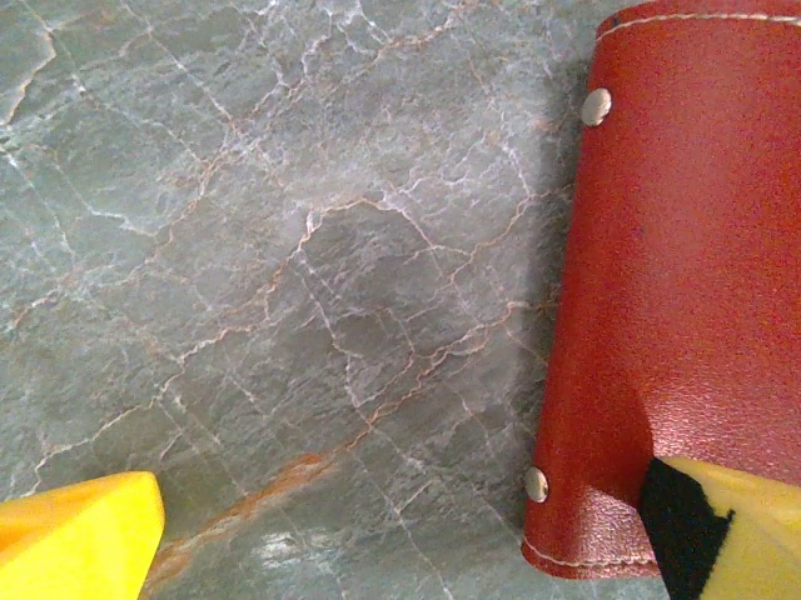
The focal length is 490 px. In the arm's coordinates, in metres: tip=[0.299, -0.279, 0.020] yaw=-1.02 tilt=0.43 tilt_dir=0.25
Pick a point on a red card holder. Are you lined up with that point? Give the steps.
Red card holder: at (677, 353)
Going straight down, the gripper lands at: (395, 466)
Error right in the picture ≈ 0.049 m
Error up in the picture ≈ 0.025 m
Picture right, in the arm's axes = (cos(yaw), sin(yaw)) = (cos(-1.02), sin(-1.02)) = (0.523, -0.852)
Picture up, in the arm's axes = (-sin(yaw), cos(yaw)) = (0.852, 0.523)
Move = error right × picture right + error up × picture up = 0.049 × (0.523, -0.852) + 0.025 × (0.852, 0.523) = (0.047, -0.029) m
Goal = tip + move = (0.299, -0.279) + (0.047, -0.029) = (0.346, -0.308) m
Length of the move = √(0.047² + (-0.029)²) = 0.055 m
Lined up (within 0.02 m)? 0.055 ≥ 0.02, so no
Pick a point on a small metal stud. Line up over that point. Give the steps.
Small metal stud: at (596, 106)
Going straight down, the gripper lands at: (395, 466)
Error right in the picture ≈ 0.036 m
Error up in the picture ≈ 0.070 m
Picture right, in the arm's axes = (cos(yaw), sin(yaw)) = (cos(-1.02), sin(-1.02)) = (0.523, -0.852)
Picture up, in the arm's axes = (-sin(yaw), cos(yaw)) = (0.852, 0.523)
Move = error right × picture right + error up × picture up = 0.036 × (0.523, -0.852) + 0.070 × (0.852, 0.523) = (0.078, 0.006) m
Goal = tip + move = (0.299, -0.279) + (0.078, 0.006) = (0.377, -0.273) m
Length of the move = √(0.078² + 0.006²) = 0.078 m
Lined up before the move (within 0.02 m)? 0.078 ≥ 0.02, so no
